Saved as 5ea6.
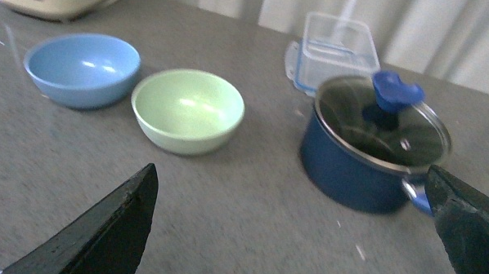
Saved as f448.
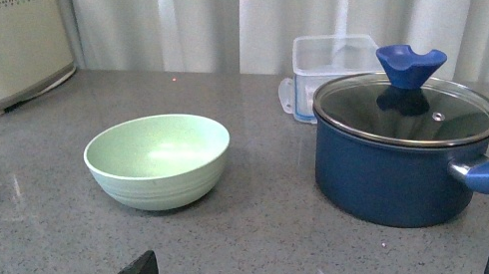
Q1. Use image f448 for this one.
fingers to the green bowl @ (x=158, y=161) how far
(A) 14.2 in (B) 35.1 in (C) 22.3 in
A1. (A)

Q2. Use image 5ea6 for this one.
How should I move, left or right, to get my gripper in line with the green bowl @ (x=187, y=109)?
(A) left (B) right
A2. (A)

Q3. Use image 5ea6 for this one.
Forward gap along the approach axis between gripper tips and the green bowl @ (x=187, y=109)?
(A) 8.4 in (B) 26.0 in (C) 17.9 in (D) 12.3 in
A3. (D)

